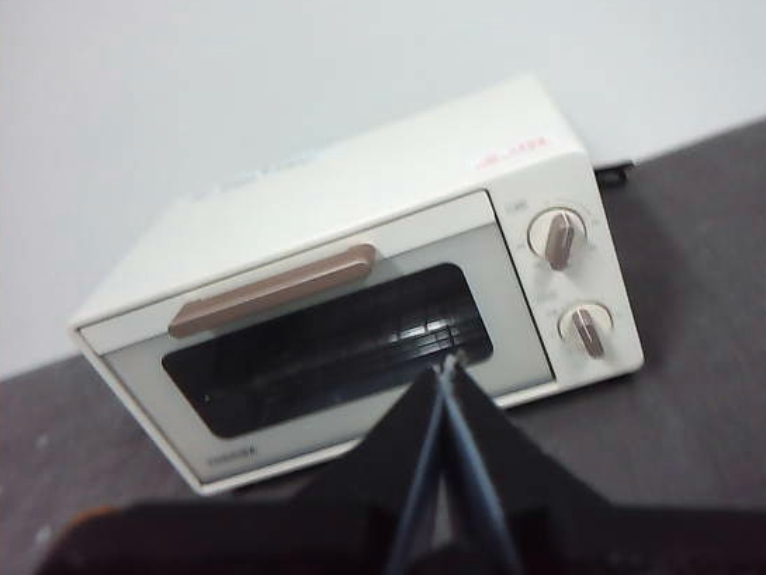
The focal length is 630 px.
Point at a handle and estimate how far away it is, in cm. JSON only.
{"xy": [210, 312], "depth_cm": 38.8}
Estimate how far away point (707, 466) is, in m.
0.399
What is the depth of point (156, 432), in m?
0.471
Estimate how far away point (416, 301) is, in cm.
42.5
